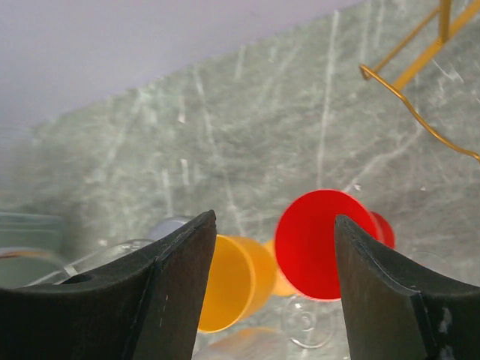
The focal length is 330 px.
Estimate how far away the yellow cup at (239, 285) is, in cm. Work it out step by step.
True size ≈ 7.1 cm
Edges: (232, 324), (249, 239)
Apparent size = √((249 - 232)² + (324 - 239)²) = 87 px
Depth = focal length × true size / apparent size = 330 × 7.1 / 87 = 26.9 cm
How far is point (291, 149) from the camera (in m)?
0.451
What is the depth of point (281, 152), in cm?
45.6
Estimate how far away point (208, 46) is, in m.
0.509
